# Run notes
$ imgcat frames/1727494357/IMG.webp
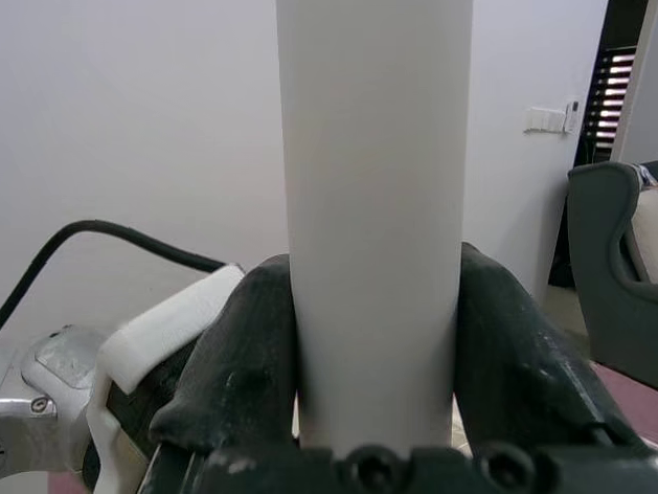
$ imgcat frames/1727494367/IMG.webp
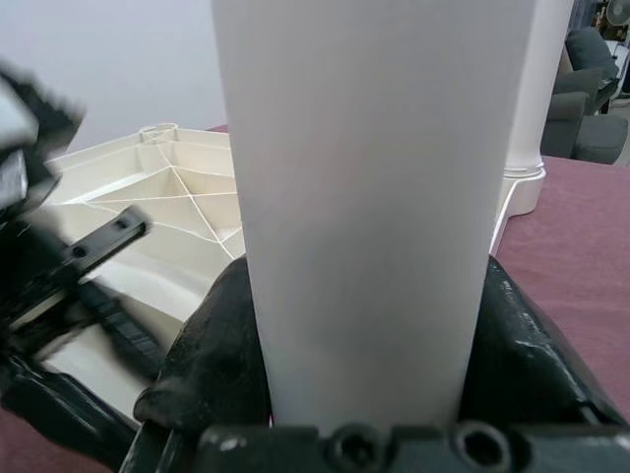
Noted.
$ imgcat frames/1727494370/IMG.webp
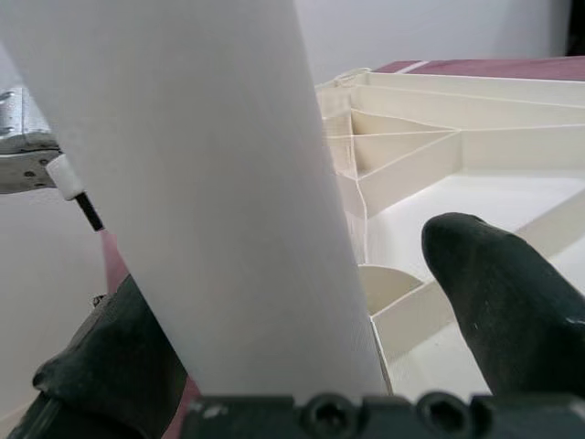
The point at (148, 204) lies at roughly 0.059 m from the camera.
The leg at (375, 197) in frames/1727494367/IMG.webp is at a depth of 0.057 m.
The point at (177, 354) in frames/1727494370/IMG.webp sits 0.068 m from the camera.
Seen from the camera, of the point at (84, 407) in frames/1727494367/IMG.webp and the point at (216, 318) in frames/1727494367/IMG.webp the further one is the point at (84, 407) in frames/1727494367/IMG.webp.
